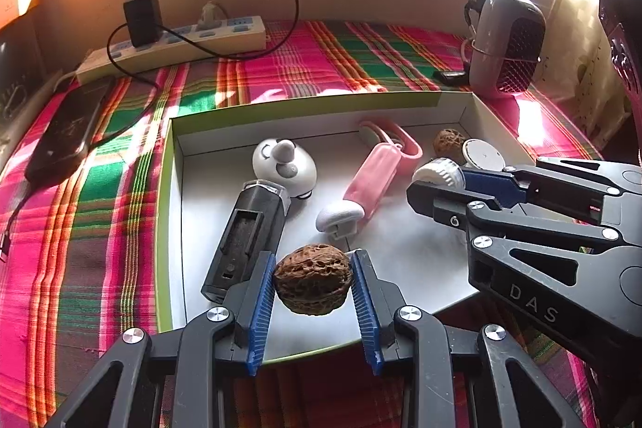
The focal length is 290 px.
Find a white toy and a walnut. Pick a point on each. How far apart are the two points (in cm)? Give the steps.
White toy: at (282, 162), depth ≈ 16.1 cm
Walnut: at (313, 280), depth ≈ 10.1 cm
Difference in the image plane ≈ 5.1 cm
Depth difference = 16.1 - 10.1 = 6.0 cm
Distance = √(difference in the image plane² + depth difference²) = √(5.1² + 6.0²) = 7.9 cm
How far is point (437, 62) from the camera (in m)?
0.343
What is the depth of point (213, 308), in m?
0.080
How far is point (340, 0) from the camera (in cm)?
39.3
